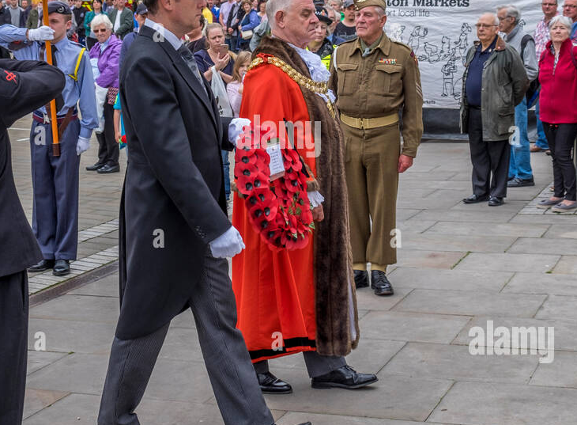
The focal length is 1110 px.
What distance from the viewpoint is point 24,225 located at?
3.71m

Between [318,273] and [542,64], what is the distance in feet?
19.4

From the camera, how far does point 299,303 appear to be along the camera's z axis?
17.8ft

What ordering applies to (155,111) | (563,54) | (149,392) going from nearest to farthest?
(155,111)
(149,392)
(563,54)

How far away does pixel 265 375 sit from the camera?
557cm

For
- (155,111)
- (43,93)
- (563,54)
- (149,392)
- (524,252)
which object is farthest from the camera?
(563,54)

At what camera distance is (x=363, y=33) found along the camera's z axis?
23.4 feet

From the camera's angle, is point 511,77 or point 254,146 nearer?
point 254,146

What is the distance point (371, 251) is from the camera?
23.7ft

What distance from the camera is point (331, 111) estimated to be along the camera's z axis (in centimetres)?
564

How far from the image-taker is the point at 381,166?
7113 millimetres

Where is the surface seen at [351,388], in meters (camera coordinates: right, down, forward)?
(0.31, 0.88, 5.58)

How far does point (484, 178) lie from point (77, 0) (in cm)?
2080

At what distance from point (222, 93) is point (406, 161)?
188cm

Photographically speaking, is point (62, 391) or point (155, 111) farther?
point (62, 391)

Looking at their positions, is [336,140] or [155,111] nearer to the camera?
[155,111]

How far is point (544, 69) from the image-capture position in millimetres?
10669

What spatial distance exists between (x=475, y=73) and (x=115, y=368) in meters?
7.32

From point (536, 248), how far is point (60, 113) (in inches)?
151

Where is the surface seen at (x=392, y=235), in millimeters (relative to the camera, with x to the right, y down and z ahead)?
(672, 148, 7208)

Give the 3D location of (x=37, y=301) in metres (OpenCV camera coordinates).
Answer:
(-1.69, 0.59, 7.48)

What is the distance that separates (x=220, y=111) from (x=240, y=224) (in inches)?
27.6

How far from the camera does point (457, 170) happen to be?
13.2 meters
